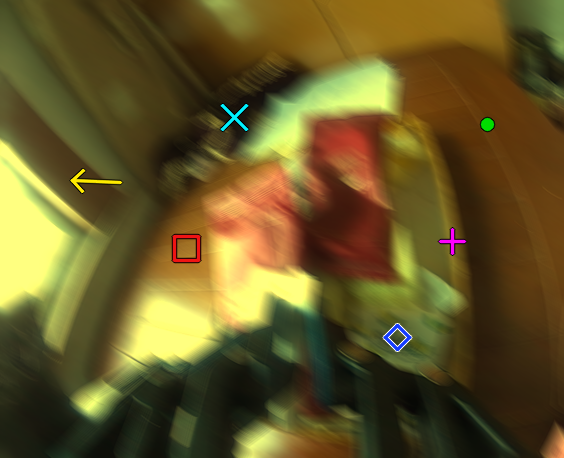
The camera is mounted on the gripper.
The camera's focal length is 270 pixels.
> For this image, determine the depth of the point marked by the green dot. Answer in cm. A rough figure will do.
23
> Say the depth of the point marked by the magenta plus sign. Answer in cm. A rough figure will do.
16
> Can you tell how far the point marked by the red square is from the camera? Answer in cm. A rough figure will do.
40
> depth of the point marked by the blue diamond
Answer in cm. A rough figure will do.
13
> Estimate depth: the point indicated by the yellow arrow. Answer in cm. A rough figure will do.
42
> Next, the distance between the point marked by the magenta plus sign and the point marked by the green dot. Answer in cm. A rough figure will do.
20
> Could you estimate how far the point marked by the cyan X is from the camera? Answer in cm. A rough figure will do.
53
